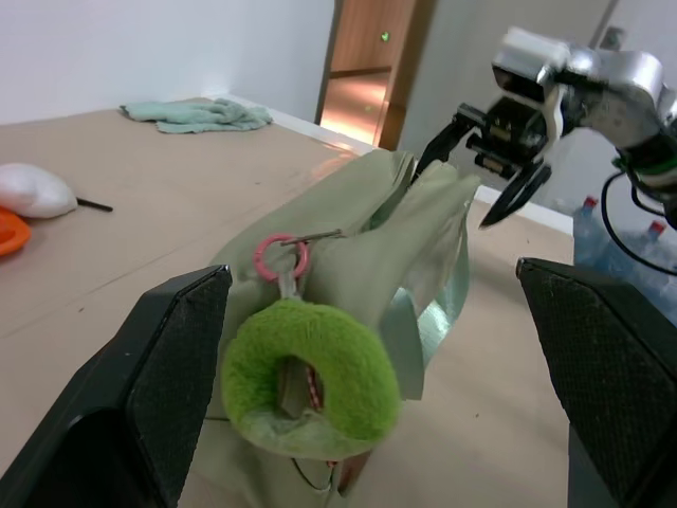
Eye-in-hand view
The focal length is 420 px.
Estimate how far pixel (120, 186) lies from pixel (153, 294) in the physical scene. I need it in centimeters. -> 45.5 cm
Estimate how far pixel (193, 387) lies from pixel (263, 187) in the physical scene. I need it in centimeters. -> 49.4 cm
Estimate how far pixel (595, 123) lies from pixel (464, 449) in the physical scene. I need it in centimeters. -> 28.7 cm
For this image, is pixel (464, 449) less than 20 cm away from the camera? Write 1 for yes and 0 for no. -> 0
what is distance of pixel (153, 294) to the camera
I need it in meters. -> 0.077 m
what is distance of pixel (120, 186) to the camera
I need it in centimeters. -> 46.6 cm
